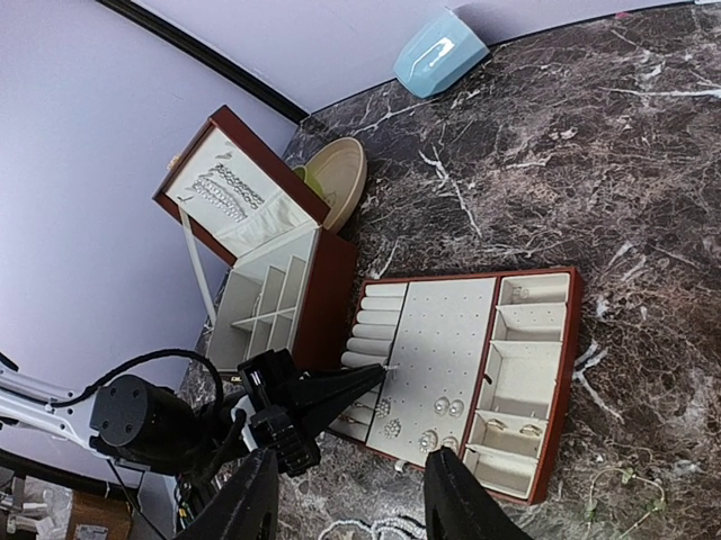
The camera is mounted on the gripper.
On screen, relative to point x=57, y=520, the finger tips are higher.
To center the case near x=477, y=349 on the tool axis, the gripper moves 9 cm to the right and 8 cm down.
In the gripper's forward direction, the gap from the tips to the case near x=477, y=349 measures 15 cm.
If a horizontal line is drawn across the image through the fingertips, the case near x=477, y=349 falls above it.
